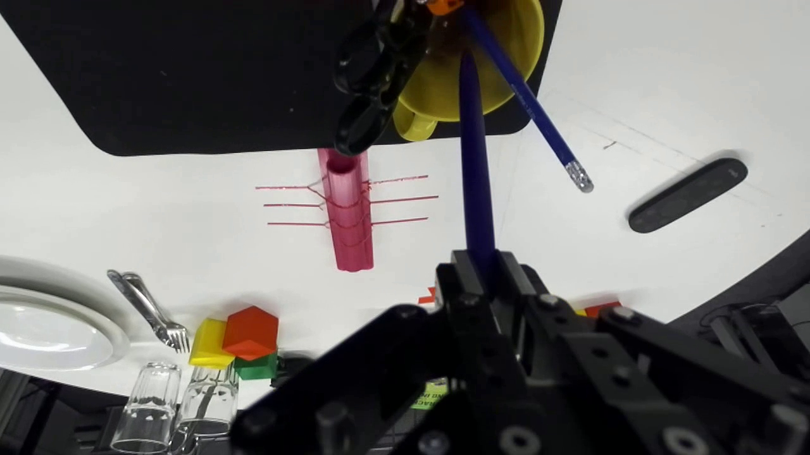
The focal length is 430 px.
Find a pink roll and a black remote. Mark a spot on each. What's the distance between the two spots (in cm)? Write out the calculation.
Pink roll: pixel (348, 215), depth ≈ 41.4 cm
Black remote: pixel (689, 195), depth ≈ 45.3 cm
Offset in the image plane ≈ 35.3 cm
Depth offset = 45.3 - 41.4 = 3.9 cm
Straight-line distance = √(offset in the image plane² + depth offset²) = √(35.3² + 3.9²) = 35.5 cm
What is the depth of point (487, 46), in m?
0.23
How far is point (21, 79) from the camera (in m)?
0.32
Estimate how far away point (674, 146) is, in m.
0.41
